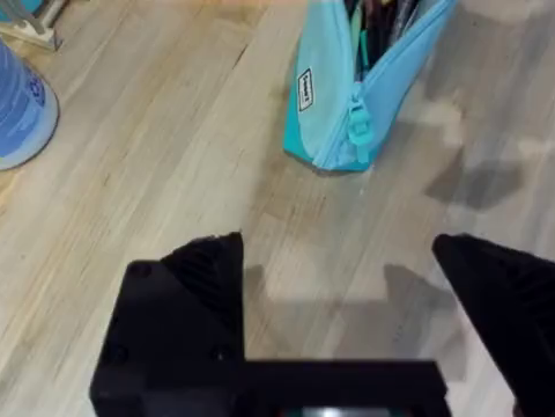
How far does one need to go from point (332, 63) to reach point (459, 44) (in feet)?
0.529

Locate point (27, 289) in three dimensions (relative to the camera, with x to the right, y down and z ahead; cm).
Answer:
(-22.1, 7.1, 35.6)

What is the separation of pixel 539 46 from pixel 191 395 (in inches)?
16.89

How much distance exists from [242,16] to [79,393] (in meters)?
0.377

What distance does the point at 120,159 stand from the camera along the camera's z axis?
388 mm

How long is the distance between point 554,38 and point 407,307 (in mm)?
278

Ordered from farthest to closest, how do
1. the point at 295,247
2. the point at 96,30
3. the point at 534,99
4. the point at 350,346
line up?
the point at 96,30, the point at 534,99, the point at 295,247, the point at 350,346

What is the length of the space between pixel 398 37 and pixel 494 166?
13.3 cm

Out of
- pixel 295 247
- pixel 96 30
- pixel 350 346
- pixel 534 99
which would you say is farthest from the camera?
pixel 96 30

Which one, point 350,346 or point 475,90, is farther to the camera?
point 475,90

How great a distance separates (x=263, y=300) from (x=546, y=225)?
0.232 meters

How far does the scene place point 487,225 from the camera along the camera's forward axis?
35.3 cm

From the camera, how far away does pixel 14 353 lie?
0.340 metres

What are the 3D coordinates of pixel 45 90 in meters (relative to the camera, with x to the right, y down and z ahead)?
(-0.220, -0.112, 0.385)

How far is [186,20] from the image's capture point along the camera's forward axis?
16.90 inches

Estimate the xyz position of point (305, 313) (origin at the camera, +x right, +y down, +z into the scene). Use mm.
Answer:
(22, 84, 339)

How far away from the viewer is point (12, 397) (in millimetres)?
330

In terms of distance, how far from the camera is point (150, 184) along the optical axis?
379 mm

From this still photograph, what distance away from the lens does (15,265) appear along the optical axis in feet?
1.190

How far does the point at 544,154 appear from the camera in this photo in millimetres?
368

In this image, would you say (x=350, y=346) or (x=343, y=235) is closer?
(x=350, y=346)

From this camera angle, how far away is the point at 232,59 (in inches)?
16.21

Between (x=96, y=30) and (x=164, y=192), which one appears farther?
(x=96, y=30)
